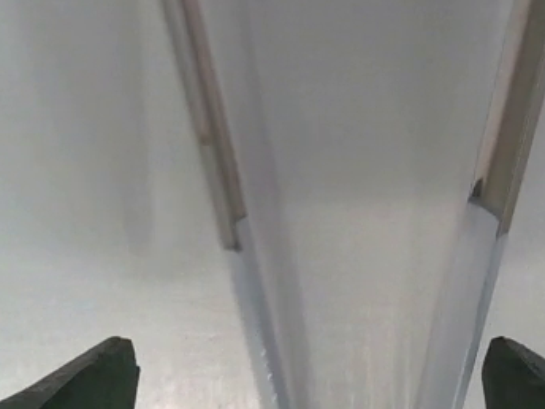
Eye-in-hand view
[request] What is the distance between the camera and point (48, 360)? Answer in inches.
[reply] Approximately 6.7 inches.
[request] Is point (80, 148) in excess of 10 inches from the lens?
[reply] no
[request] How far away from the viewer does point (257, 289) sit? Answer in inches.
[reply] Maybe 6.5 inches.
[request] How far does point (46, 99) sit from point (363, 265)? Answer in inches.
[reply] Around 3.1 inches, point to point.
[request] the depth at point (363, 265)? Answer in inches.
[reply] Roughly 6.4 inches from the viewpoint.
